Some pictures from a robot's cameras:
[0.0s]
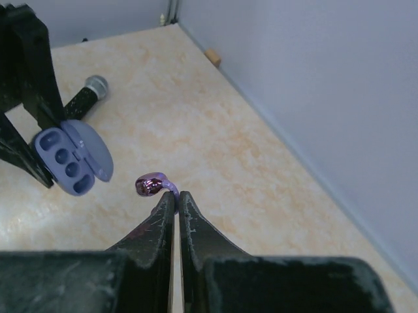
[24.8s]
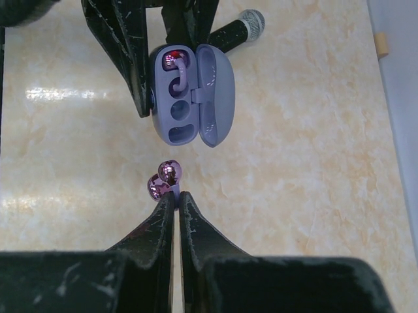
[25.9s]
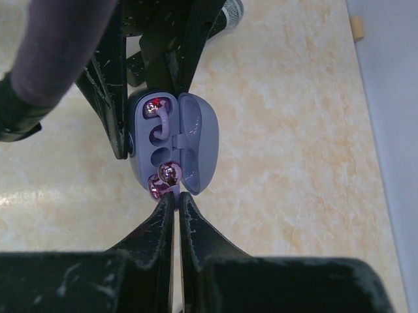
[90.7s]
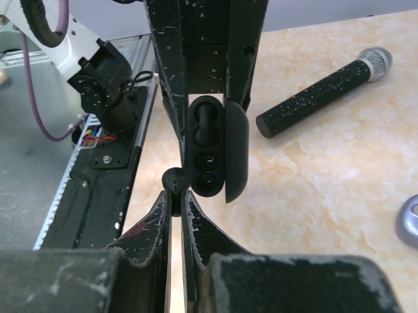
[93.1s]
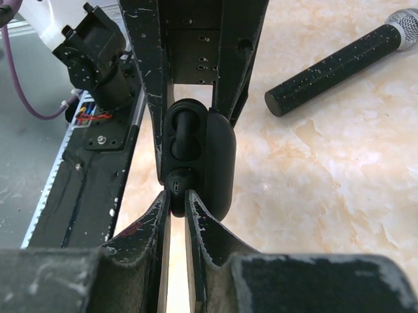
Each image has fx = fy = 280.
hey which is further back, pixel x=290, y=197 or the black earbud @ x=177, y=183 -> Pixel x=290, y=197 is more distant.
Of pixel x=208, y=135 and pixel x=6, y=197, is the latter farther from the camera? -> yes
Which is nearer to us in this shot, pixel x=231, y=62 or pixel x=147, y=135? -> That would be pixel x=231, y=62.
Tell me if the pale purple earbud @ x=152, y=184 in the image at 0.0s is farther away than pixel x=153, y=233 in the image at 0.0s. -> yes
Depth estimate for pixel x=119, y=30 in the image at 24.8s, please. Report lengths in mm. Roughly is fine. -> 166 millimetres, roughly.
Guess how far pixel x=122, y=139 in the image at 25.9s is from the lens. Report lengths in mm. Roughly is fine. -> Somewhere near 163 millimetres.
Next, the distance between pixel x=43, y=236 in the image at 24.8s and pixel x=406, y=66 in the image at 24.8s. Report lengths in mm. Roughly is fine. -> Best guess: 741 millimetres.
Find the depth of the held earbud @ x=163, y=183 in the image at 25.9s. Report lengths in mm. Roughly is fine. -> Estimated at 154 millimetres.
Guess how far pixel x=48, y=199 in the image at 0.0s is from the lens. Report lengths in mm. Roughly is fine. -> 463 millimetres.
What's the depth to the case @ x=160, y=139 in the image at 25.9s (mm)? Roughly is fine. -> It's roughly 159 millimetres from the lens.
